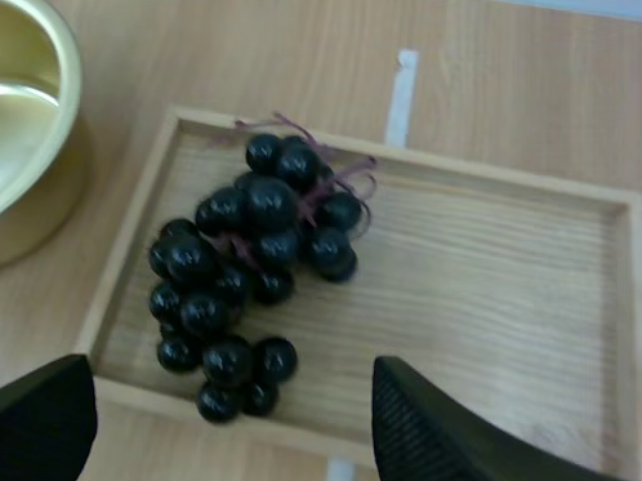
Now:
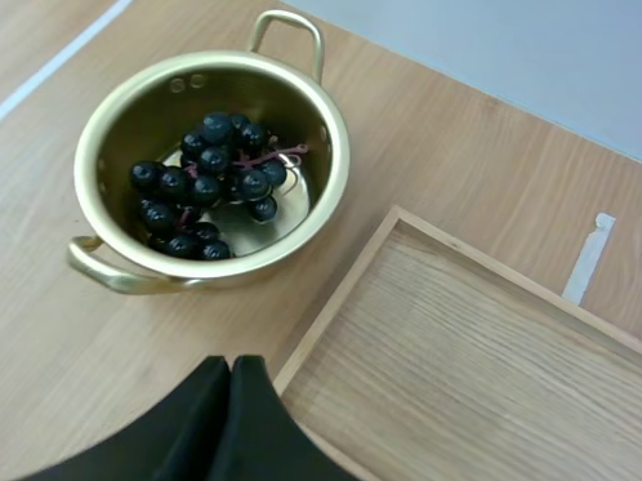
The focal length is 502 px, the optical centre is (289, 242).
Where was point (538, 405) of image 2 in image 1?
[385, 266]
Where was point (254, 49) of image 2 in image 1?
out of view
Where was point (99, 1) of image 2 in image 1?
out of view
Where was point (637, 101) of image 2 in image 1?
out of view
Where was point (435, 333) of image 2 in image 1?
hidden
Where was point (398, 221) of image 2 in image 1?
[180, 120]
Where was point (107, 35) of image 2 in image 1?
out of view
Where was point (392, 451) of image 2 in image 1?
hidden
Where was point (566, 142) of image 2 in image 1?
out of view
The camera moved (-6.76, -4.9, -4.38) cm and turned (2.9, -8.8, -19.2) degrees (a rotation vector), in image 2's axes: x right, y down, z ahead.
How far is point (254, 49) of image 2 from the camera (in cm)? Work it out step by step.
Match in image 1: out of view, so can't triangulate
Depth ≈ 33.8 cm
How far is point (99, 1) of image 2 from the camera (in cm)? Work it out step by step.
Match in image 1: out of view, so can't triangulate
Depth ≈ 46.1 cm
